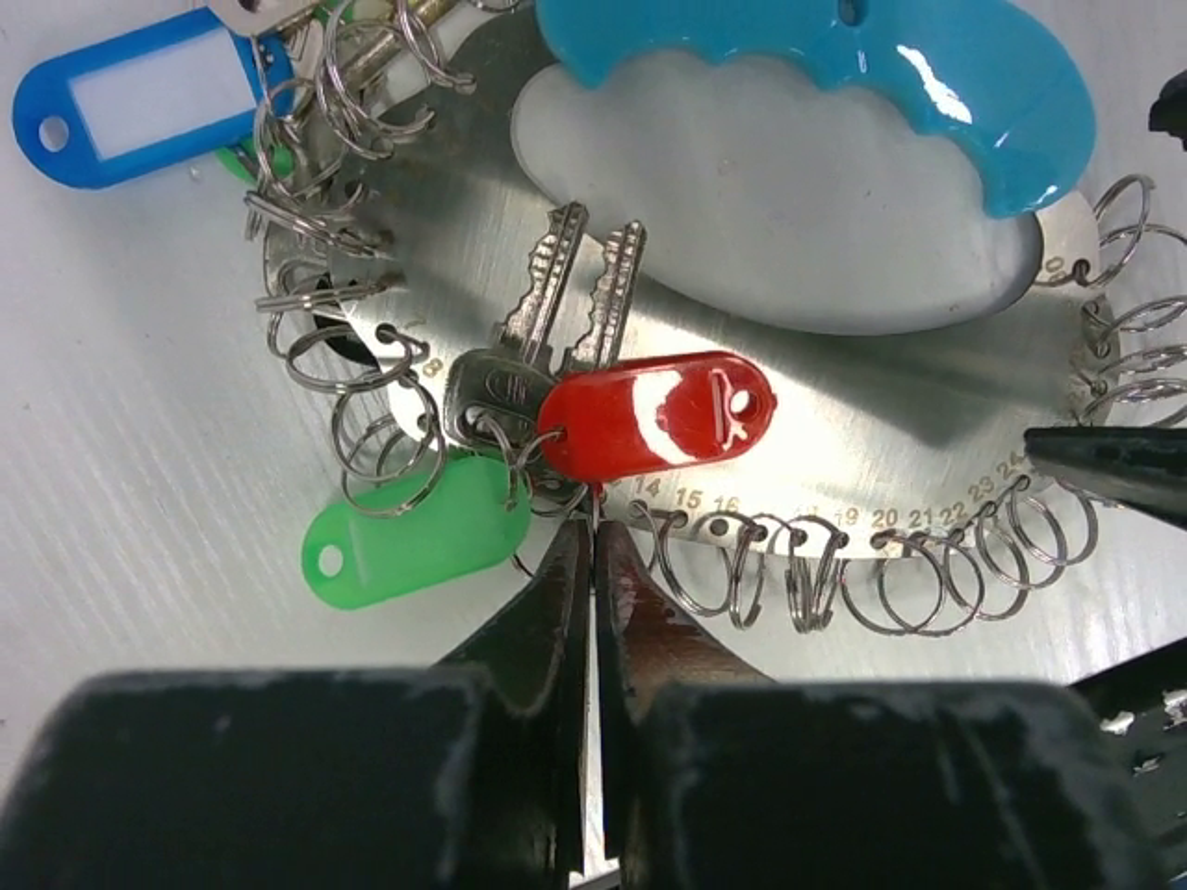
Prompt: How much distance lies between the red-tagged key at (633, 418) and the green tag at (360, 560), point to point, in millimeters? Just the number.
Response: 61

Prompt: I'd like to know the width of the red-tagged key at (633, 418). Report lengths in millimeters. Just the number.
Response: 22

Prompt: Quick question, how long is the red-tagged key at (633, 418), in millimeters? Just the number.
Response: 43

